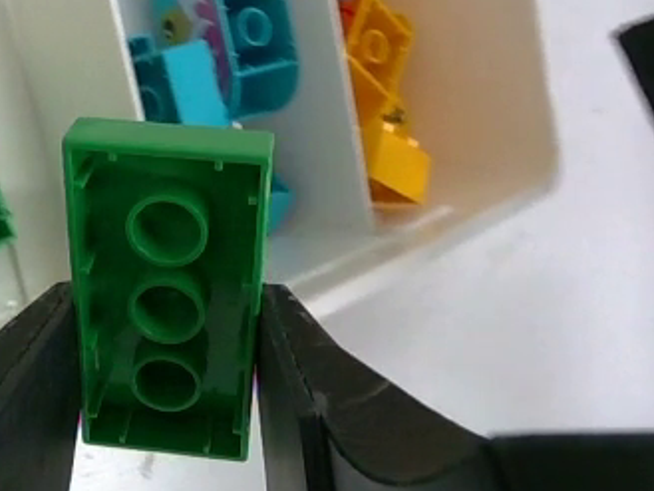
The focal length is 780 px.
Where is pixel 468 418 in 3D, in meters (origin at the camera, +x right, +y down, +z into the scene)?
(0.076, 0.095, 0.449)

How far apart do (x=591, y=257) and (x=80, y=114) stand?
1.324 ft

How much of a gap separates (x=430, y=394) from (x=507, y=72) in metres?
0.183

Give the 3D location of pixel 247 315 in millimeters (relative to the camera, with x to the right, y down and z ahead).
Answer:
(-14, 12, 134)

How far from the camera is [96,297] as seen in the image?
0.132m

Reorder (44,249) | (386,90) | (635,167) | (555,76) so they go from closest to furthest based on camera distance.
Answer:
(44,249), (386,90), (555,76), (635,167)

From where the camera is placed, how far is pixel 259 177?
0.119 meters

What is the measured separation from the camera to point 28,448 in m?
0.097

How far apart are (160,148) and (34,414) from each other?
4.2cm

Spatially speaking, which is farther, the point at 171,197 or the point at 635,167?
the point at 635,167

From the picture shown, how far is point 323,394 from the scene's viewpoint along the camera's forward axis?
93mm

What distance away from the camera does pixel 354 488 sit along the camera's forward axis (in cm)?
6.4

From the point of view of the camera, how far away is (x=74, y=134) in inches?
4.54

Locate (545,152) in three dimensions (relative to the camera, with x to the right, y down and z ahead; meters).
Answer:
(0.084, -0.037, 0.315)

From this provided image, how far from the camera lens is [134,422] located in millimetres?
143

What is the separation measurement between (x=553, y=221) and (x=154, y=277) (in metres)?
0.415

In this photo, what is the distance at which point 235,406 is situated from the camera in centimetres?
14.5

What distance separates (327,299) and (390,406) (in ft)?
0.472

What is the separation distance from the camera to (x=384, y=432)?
0.081 meters

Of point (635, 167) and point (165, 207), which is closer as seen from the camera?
point (165, 207)

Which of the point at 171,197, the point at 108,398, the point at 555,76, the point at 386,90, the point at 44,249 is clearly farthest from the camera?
the point at 555,76

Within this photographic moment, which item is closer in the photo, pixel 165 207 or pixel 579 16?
pixel 165 207

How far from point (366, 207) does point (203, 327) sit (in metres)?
0.151
